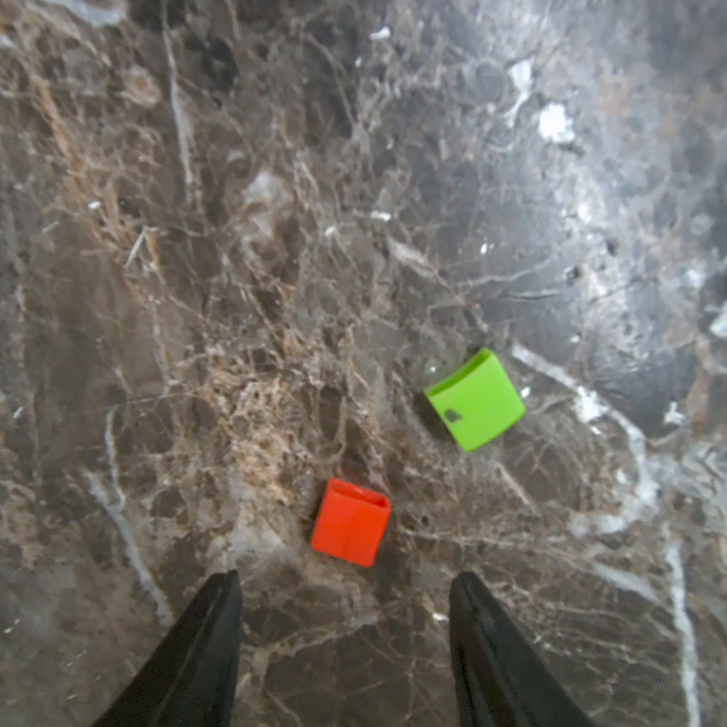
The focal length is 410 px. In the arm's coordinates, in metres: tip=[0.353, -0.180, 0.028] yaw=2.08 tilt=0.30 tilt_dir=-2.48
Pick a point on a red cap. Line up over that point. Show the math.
Red cap: at (349, 522)
Where the gripper would land: (345, 558)
Error right in the picture: about 0.001 m
Error up in the picture: about 0.010 m
Picture right, in the arm's axes = (cos(yaw), sin(yaw)) = (cos(2.08), sin(2.08)) = (-0.487, 0.873)
Picture up, in the arm's axes = (-sin(yaw), cos(yaw)) = (-0.873, -0.487)
Move = error right * picture right + error up * picture up = 0.001 * (-0.487, 0.873) + 0.010 * (-0.873, -0.487) = (-0.009, -0.004) m
New position = tip + move = (0.353, -0.180) + (-0.009, -0.004) = (0.344, -0.184) m
Length of the move = sqrt((-0.009)^2 + (-0.004)^2) = 0.010 m
Lined up already (within 0.02 m)? 0.010 < 0.02, so yes
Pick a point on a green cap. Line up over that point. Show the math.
Green cap: at (476, 401)
Where the gripper would land: (345, 558)
Error right in the picture: about 0.032 m
Error up in the picture: about 0.041 m
Picture right, in the arm's axes = (cos(yaw), sin(yaw)) = (cos(2.08), sin(2.08)) = (-0.487, 0.873)
Picture up, in the arm's axes = (-sin(yaw), cos(yaw)) = (-0.873, -0.487)
Move = error right * picture right + error up * picture up = 0.032 * (-0.487, 0.873) + 0.041 * (-0.873, -0.487) = (-0.051, 0.008) m
New position = tip + move = (0.353, -0.180) + (-0.051, 0.008) = (0.302, -0.172) m
Length of the move = sqrt((-0.051)^2 + 0.008^2) = 0.052 m
Lined up already (within 0.02 m)? 0.052 >= 0.02, so no
